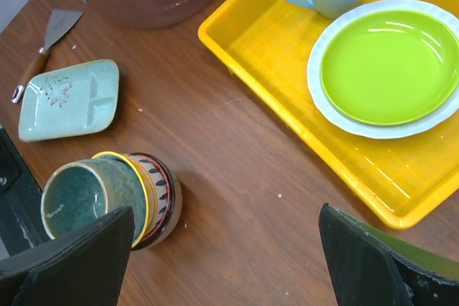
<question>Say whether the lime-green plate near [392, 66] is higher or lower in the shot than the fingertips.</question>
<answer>higher</answer>
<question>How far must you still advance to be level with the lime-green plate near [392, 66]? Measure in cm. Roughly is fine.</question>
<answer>26</answer>
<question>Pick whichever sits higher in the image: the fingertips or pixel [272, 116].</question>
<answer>pixel [272, 116]</answer>
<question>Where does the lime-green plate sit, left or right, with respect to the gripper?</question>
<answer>right</answer>
